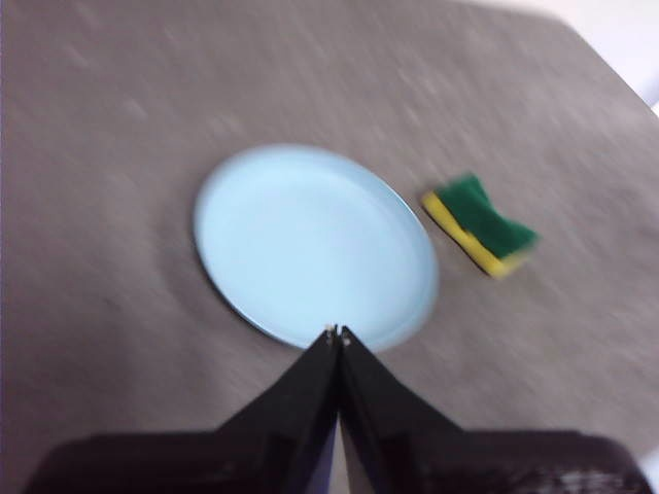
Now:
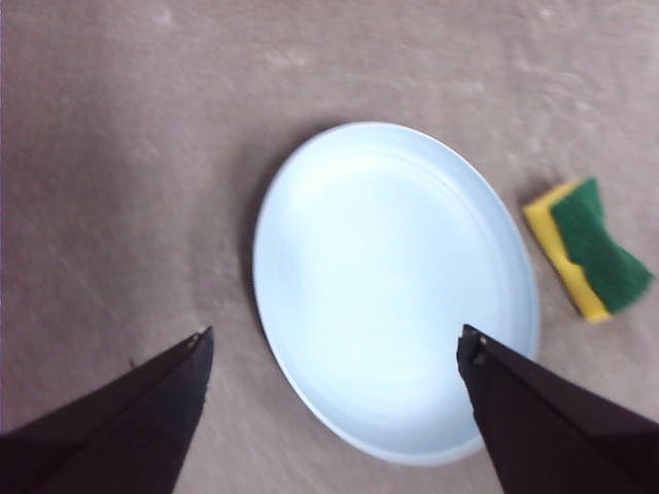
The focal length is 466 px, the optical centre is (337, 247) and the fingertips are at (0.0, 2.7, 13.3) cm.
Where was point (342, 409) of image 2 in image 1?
[280, 328]
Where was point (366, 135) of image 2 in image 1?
[281, 158]
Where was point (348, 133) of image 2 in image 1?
[266, 158]
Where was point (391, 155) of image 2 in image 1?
[305, 172]
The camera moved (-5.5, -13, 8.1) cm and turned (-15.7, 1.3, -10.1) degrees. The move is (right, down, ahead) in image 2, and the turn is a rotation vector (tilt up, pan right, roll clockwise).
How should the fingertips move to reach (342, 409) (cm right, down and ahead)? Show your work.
Same point in image 1: (280, 328)
Lens distortion: small
Without the rotation = (280, 328) rotated by (15.7, -1.3, 10.1) degrees = (268, 188)
Parallax in y = 188 - 409 = -221 px
Pixels from centre = 188 - 247 = -59 px
Depth = (focal length · move down - pixels from centre · move ahead) / parallax = (466 · (-13) - (-59) · 8.1) / (-221) = (-6058 - (-477.9)) / (-221) = -5580.1 / (-221) = 25.2 cm
Right of the camera = (x - centre x) · depth / focal length = (342 - 337) · 25.2 / 466 = 0.3 cm
Down from the camera = (y - centre y) · depth / focal length = (409 - 247) · 25.2 / 466 = 8.8 cm
From the fingertips = (right, down, depth) - fingertips = (0.3, 8.8, 25.2) - (0.0, 2.7, 13.3) = (0.3, 6.1, 11.9) cm
Between the fingers? no
